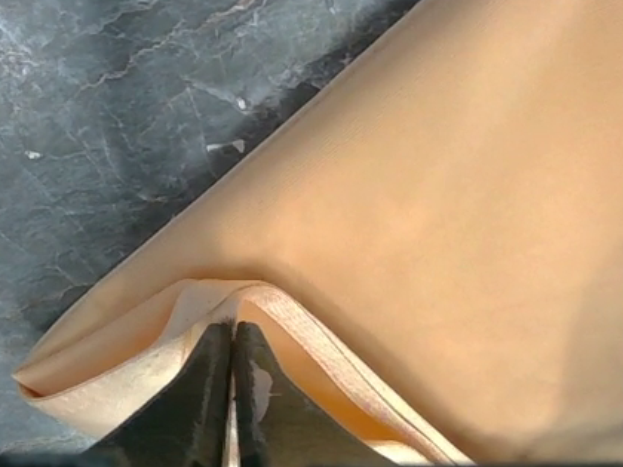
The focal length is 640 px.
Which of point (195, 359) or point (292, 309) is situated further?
point (292, 309)

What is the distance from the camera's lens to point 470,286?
0.192 m

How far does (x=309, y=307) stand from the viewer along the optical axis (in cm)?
18.0

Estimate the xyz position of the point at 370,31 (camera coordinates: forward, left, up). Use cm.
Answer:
(14.4, -1.2, 4.4)

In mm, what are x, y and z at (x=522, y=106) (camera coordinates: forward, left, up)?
(159, -49, 30)

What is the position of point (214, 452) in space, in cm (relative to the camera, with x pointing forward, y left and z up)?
(8.1, 1.3, -2.8)

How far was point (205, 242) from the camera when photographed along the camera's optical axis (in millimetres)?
159

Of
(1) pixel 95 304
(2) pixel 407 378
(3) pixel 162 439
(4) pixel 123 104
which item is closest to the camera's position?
(3) pixel 162 439

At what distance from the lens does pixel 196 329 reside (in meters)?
0.157

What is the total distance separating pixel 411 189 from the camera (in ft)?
0.543

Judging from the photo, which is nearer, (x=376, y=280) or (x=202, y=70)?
(x=202, y=70)

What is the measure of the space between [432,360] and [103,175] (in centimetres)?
11.8

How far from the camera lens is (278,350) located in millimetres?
177

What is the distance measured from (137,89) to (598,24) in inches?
4.03

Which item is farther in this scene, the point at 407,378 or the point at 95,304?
the point at 407,378

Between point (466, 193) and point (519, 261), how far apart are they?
3.3cm

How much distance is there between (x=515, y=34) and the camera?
0.146m

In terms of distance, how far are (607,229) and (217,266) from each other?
111mm

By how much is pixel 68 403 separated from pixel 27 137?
7.6 cm

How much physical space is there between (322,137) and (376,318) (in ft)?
0.208

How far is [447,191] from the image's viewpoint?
0.169 meters

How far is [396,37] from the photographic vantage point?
0.474ft

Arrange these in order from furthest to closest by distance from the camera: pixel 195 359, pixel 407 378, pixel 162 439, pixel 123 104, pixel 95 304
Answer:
pixel 407 378 → pixel 95 304 → pixel 123 104 → pixel 195 359 → pixel 162 439
